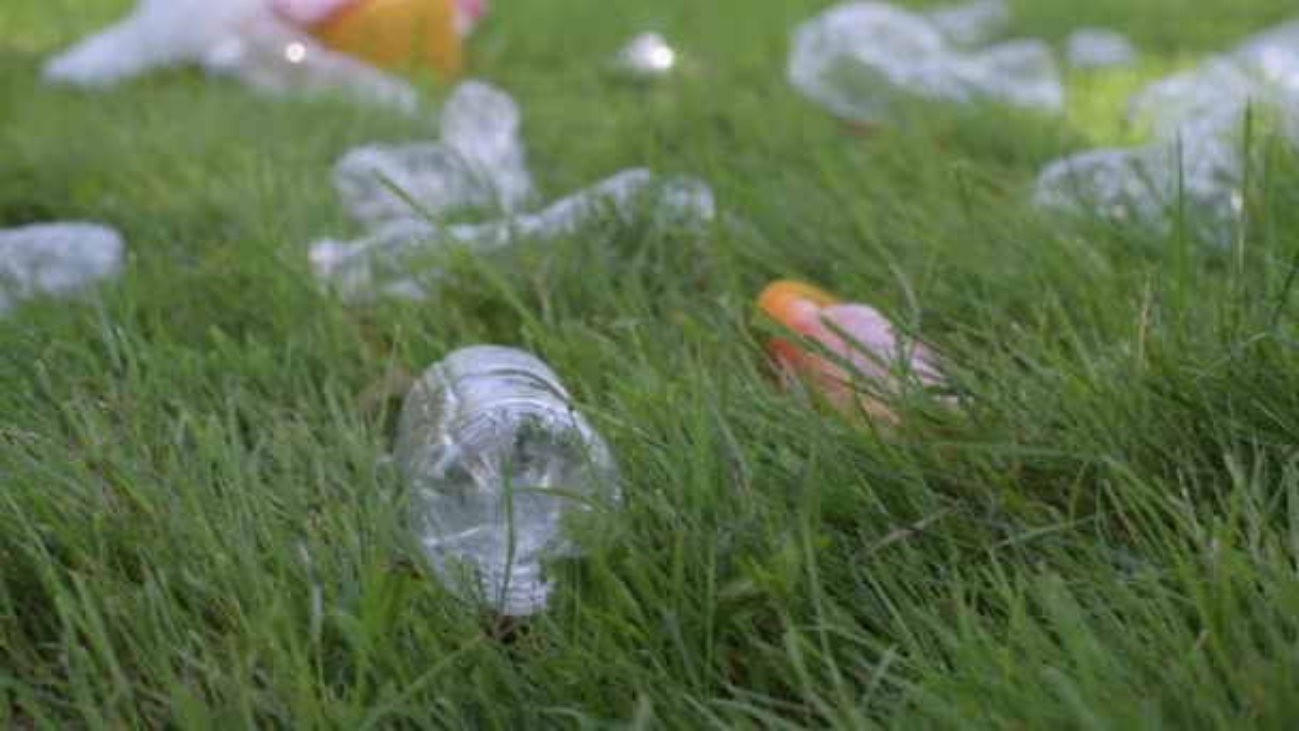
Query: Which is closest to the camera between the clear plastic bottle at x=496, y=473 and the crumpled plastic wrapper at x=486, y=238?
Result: The clear plastic bottle
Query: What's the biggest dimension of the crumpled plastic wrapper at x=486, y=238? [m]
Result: Approx. 0.191 m
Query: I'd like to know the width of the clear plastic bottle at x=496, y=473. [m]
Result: Approx. 0.076 m
